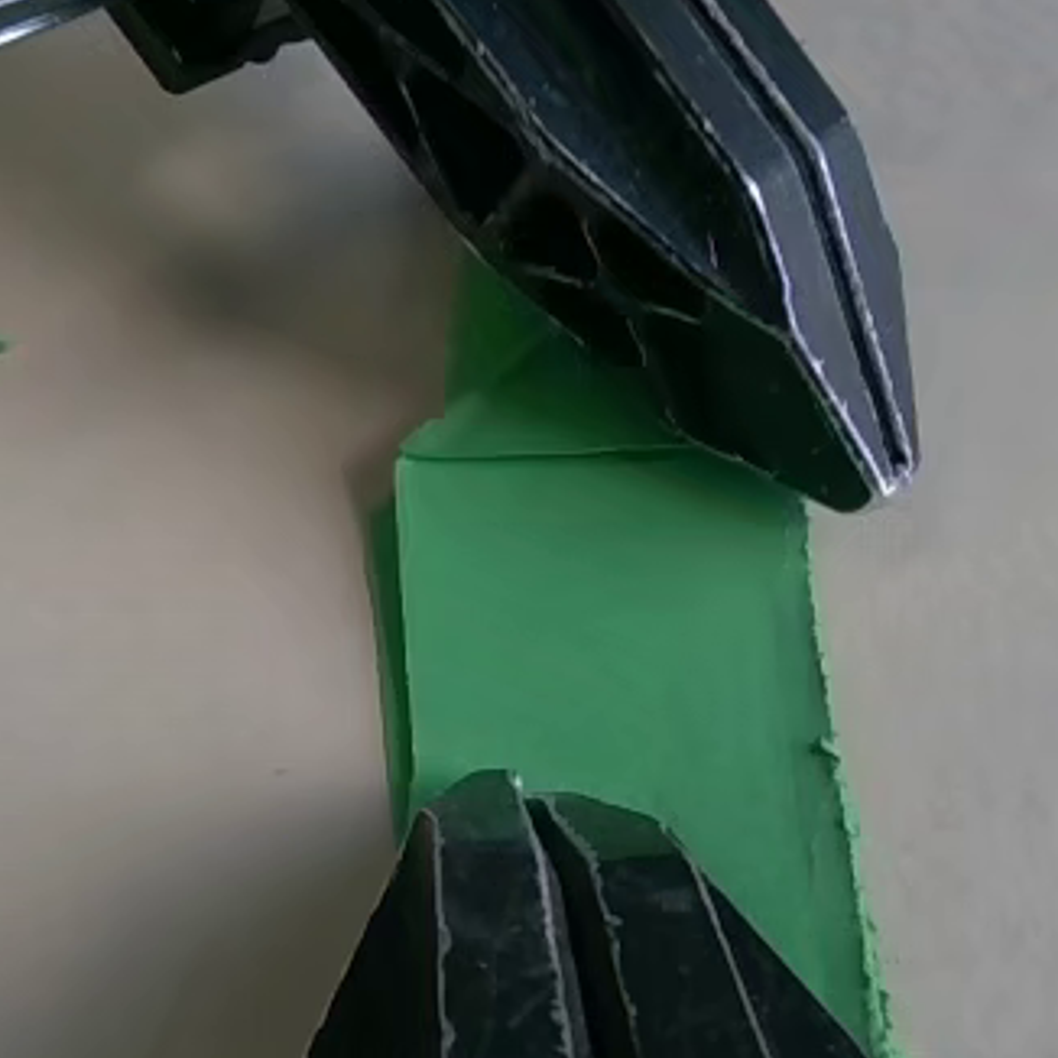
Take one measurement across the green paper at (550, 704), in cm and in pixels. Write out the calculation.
Physical size ≈ 3.8 cm
Opposite edges: (389, 733), (818, 658)
Size in the image = √((818 - 389)² + (733 - 658)²) = 436 px
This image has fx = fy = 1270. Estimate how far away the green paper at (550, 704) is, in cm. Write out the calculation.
Depth = focal length · physical size / size in the image = 1270 · 3.8 / 436 = 11.1 cm
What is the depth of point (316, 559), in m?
0.116
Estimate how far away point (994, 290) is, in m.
0.126
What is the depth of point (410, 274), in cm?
12.9
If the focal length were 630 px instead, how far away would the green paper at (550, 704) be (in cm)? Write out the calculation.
Depth = focal length · physical size / size in the image = 630 · 3.8 / 436 = 5.5 cm
